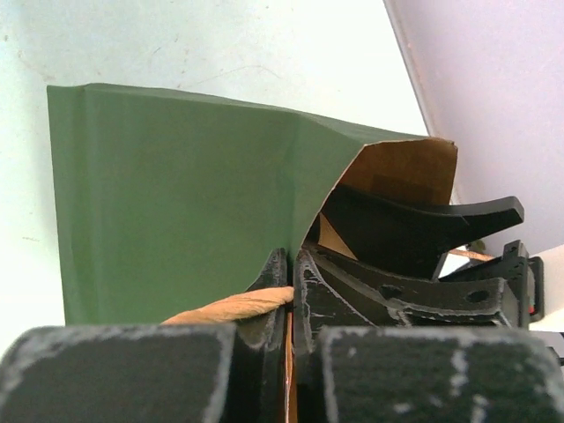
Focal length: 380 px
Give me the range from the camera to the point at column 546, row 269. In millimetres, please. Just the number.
170
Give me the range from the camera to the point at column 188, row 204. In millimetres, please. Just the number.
189
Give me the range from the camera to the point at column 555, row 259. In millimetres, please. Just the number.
171
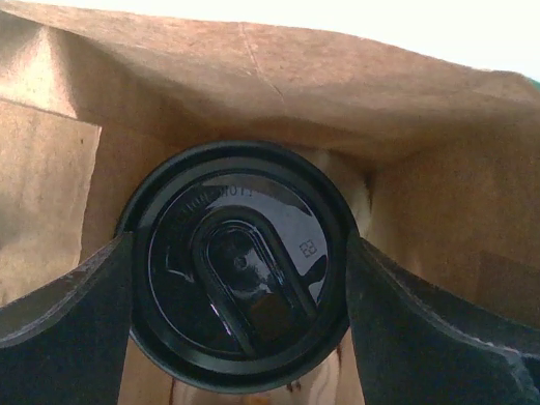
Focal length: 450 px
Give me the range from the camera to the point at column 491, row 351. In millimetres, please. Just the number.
64
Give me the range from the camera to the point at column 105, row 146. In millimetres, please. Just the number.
124
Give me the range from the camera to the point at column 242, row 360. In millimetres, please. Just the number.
146
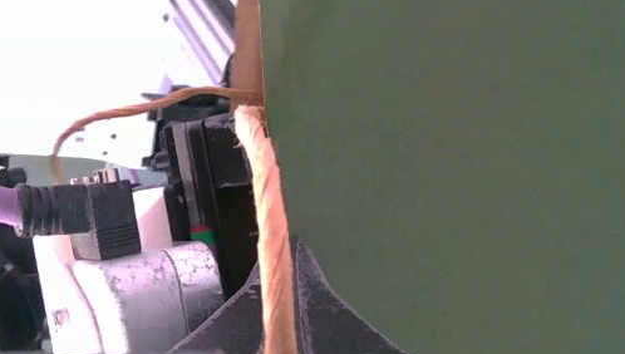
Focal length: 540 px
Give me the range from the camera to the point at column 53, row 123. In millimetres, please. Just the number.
504
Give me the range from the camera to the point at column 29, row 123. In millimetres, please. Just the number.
487
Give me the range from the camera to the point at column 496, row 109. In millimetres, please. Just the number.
182
